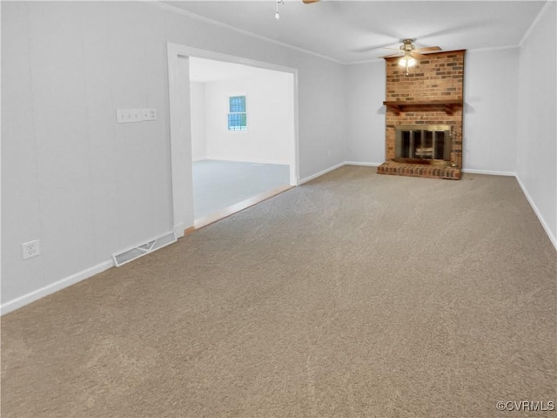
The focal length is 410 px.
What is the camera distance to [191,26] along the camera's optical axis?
404 centimetres

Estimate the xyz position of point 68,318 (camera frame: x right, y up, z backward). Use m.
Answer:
(-1.27, -0.66, -2.48)

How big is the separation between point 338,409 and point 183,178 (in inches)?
116

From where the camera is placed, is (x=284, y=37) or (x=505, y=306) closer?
(x=505, y=306)

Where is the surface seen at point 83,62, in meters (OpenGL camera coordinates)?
(-1.41, 1.06, -2.96)

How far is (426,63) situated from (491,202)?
11.3ft

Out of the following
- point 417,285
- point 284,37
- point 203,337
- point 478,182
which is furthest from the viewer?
point 478,182

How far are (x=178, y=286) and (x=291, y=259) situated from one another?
958 mm

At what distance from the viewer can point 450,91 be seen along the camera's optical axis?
7.34 m

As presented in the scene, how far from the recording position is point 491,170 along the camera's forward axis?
733cm

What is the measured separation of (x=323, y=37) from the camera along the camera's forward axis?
5.50 meters

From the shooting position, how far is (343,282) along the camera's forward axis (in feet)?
9.58

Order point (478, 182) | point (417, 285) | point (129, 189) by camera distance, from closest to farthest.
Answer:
point (417, 285)
point (129, 189)
point (478, 182)

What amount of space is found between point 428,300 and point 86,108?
2743 mm

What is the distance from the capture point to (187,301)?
267 centimetres

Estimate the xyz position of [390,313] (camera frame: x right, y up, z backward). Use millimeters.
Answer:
(668, -627, -2451)

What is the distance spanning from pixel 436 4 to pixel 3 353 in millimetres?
4496

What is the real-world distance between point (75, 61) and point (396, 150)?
6362 mm

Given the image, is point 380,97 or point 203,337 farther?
point 380,97

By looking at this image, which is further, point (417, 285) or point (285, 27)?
point (285, 27)

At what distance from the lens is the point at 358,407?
1682 mm

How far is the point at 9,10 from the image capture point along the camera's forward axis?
8.09ft

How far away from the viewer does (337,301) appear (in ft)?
8.63
